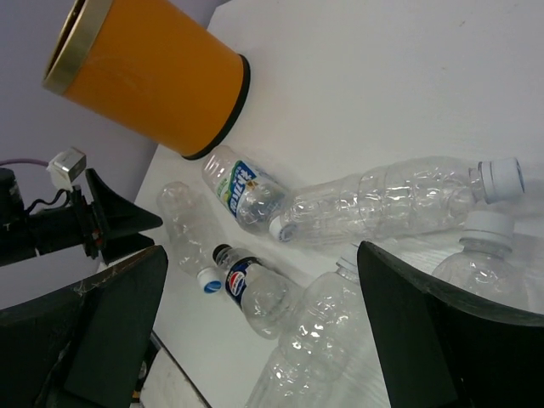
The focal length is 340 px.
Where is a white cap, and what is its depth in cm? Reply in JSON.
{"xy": [501, 174], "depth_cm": 23.2}
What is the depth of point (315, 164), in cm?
42.2
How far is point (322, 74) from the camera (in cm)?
47.2
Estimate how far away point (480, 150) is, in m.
0.289
